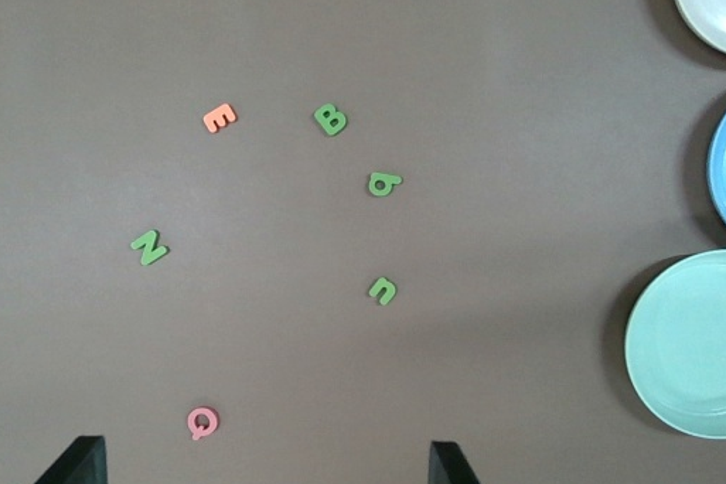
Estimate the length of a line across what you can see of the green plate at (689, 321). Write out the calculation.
Real size ≈ 18.4 cm
Edge pixels: (688, 258), (688, 432)
Apparent size = 432 - 258 = 174 px
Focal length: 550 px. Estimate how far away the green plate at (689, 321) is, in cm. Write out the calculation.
Depth = focal length * real size / apparent size = 550 * 18.4 / 174 = 58.2 cm
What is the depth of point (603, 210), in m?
0.58
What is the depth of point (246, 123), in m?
0.59
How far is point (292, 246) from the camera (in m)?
0.60
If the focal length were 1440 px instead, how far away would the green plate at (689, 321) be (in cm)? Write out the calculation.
Depth = focal length * real size / apparent size = 1440 * 18.4 / 174 = 152.3 cm
